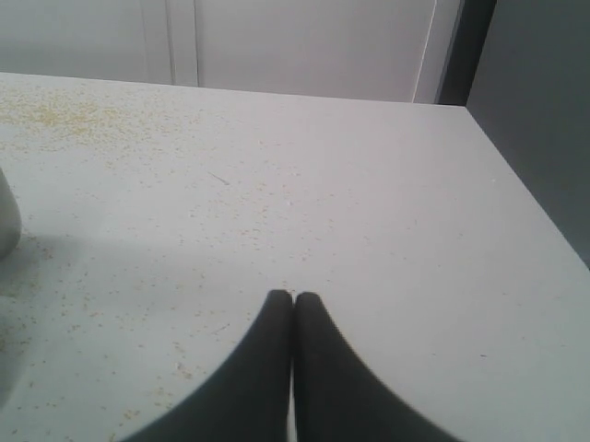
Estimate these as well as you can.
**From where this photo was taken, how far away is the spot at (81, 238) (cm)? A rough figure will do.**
41 centimetres

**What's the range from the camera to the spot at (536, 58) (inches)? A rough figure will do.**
33 inches

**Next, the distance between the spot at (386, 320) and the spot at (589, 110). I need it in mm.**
584 millimetres

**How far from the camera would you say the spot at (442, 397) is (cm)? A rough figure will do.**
30 centimetres

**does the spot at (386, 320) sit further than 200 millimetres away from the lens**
yes

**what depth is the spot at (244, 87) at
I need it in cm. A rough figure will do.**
111 centimetres

